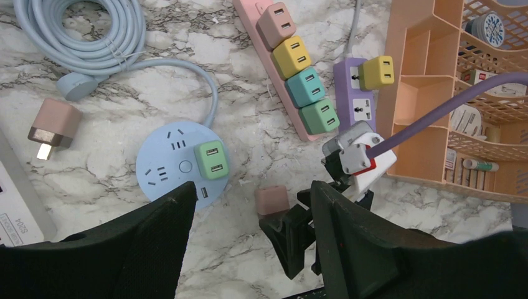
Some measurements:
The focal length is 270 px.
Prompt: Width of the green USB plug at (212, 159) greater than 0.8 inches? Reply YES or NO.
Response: YES

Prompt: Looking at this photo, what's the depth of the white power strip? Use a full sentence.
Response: From the lens, the white power strip is about 10.3 inches away.

